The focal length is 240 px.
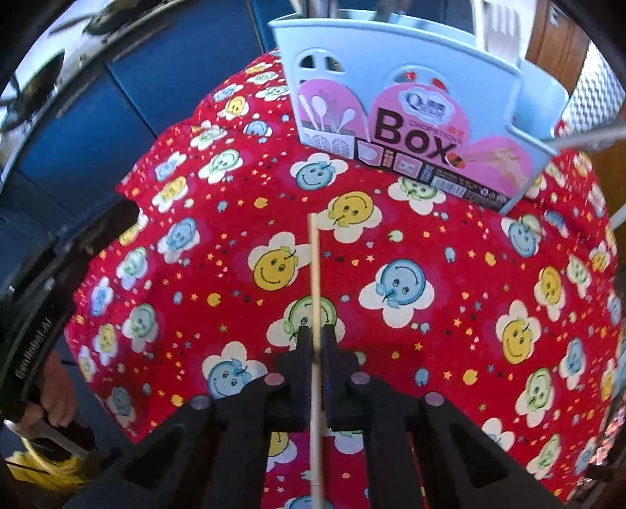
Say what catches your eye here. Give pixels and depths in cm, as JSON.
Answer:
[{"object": "blue box", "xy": [391, 90], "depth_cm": 9.9}, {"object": "worktop", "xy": [449, 333], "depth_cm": 11.5}, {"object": "single wooden chopstick", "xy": [314, 274], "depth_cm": 13.2}]

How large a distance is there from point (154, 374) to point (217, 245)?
0.105 m

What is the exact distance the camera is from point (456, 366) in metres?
0.108

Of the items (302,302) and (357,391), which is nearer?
(357,391)

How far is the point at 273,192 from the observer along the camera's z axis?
0.163m

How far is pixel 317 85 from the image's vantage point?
117 mm

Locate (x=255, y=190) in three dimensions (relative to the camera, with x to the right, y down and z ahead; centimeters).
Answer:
(-4.3, -6.0, 16.6)

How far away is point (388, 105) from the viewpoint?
0.358 ft

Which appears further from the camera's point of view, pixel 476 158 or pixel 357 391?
pixel 476 158

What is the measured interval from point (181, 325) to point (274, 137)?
0.614ft

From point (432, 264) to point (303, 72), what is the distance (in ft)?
0.474

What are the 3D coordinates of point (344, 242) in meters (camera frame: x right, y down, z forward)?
(0.018, -0.017, 0.142)

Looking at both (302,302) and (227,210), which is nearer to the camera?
(302,302)

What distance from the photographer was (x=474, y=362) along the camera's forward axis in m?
0.106

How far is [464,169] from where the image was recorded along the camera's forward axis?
0.124m

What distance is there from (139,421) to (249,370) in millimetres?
112

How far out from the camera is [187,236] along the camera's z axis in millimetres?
163

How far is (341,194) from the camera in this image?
0.155 m
